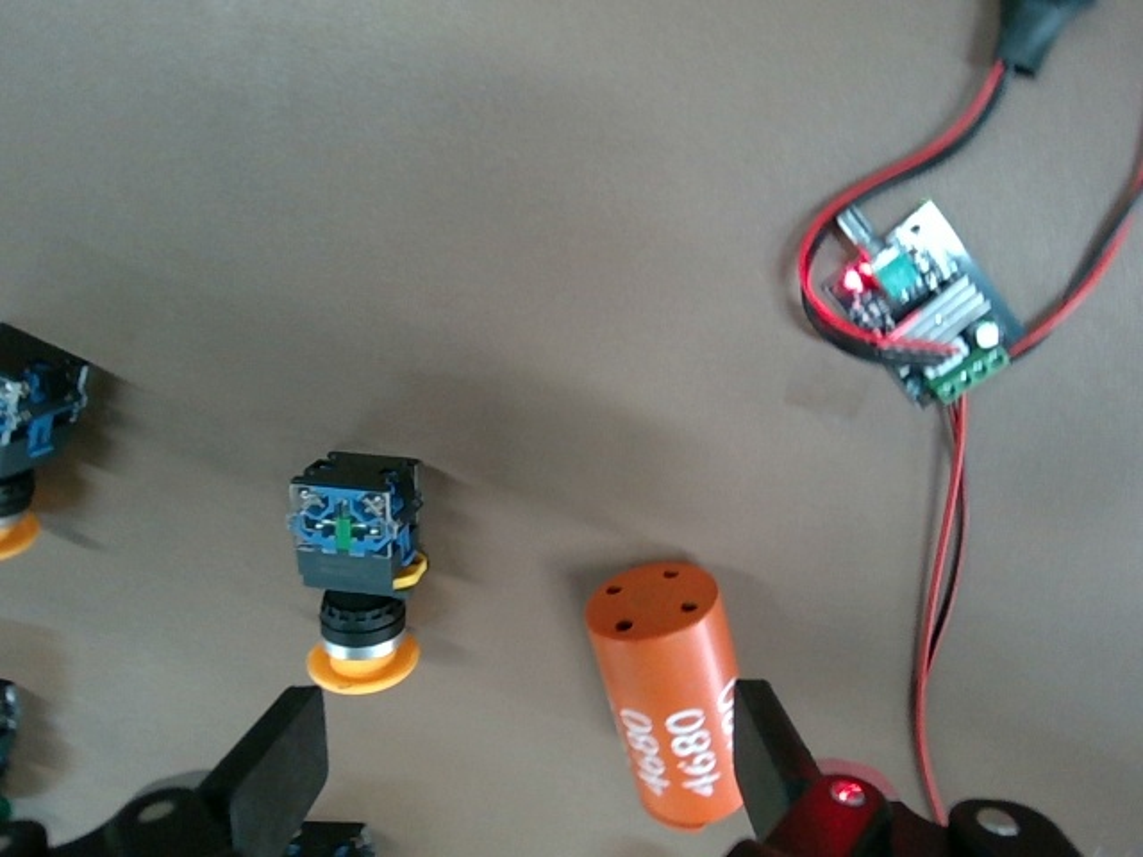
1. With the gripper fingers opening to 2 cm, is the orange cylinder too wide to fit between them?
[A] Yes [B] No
[A]
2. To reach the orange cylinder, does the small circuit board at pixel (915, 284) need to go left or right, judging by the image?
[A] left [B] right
[A]
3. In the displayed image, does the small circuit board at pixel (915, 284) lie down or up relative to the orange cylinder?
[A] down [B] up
[B]
